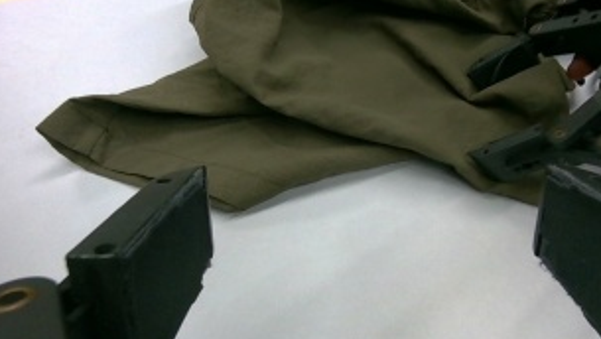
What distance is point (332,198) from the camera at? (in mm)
~229 mm
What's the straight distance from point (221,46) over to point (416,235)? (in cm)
~14.3 cm
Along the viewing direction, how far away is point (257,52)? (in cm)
~23.2 cm
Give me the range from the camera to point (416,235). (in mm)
~215 mm
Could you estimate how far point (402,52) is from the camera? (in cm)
~28.0 cm
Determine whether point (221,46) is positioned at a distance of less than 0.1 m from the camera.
no
